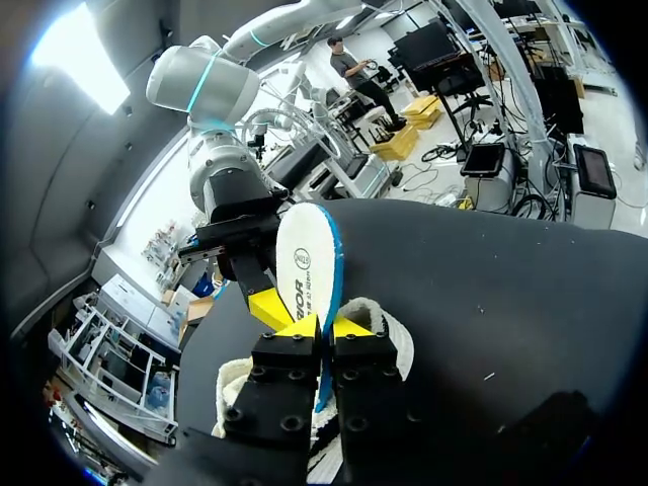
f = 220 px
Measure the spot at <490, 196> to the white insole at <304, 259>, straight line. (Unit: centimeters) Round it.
approximately 99 centimeters
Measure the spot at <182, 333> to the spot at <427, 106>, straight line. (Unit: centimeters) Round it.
approximately 323 centimeters
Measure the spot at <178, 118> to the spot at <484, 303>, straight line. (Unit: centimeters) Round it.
approximately 520 centimeters
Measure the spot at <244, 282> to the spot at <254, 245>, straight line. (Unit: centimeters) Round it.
approximately 4 centimeters
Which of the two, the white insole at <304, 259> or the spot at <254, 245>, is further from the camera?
the spot at <254, 245>
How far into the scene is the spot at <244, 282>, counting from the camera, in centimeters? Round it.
approximately 14 centimeters
